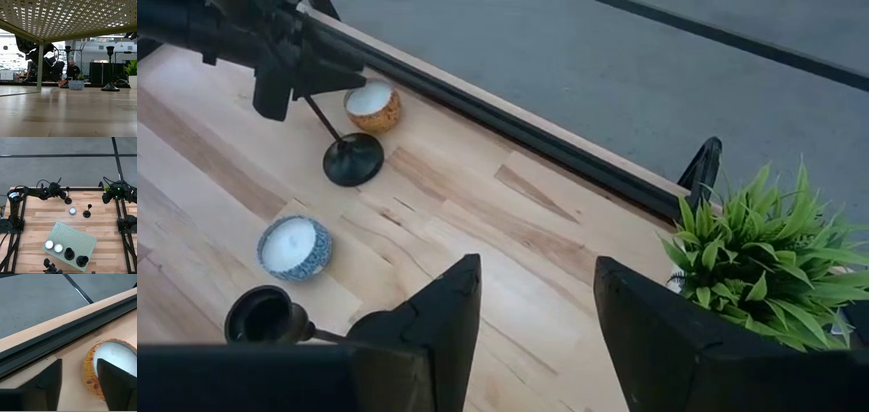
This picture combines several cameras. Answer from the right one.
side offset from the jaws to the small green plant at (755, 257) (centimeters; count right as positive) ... 13.6
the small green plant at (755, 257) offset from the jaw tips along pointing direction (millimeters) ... 94
